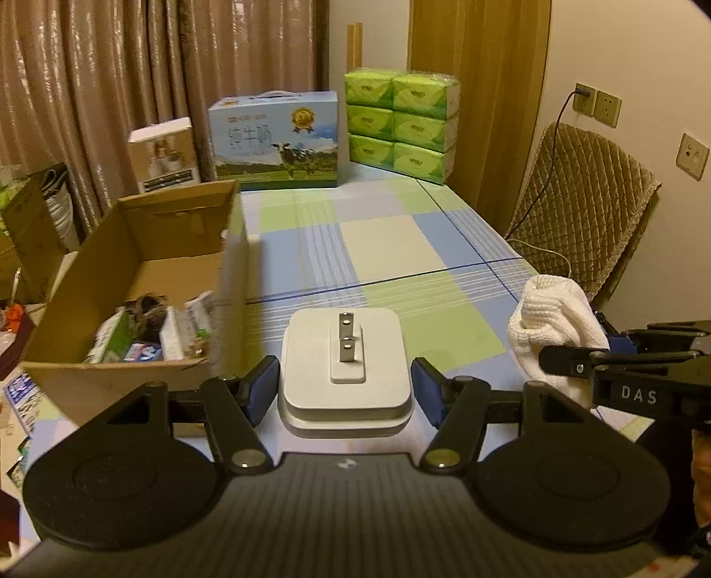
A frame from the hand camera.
Question: Need to know the nearer one: the white charger at (344, 384) or the brown cardboard box at (161, 243).
Answer: the white charger

Question: Any idea how wide the white charger at (344, 384) is (cm)?
Answer: around 5.5 cm

Question: Measure the white charger at (344, 384) to the brown cardboard box at (161, 243), straight line. (Unit: cm)
Answer: around 49.7 cm

